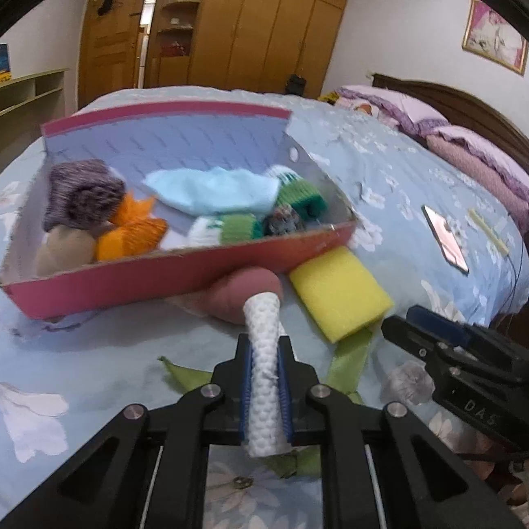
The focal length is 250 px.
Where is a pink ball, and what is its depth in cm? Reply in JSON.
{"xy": [224, 300], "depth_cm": 15.2}
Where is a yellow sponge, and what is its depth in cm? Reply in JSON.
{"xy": [339, 292], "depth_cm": 17.8}
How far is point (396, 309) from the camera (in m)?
0.192
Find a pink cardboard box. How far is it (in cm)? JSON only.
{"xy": [138, 140], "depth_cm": 20.9}
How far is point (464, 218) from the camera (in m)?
0.455
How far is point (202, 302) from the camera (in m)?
0.168
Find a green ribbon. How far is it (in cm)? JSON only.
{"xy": [351, 353], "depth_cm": 16.8}
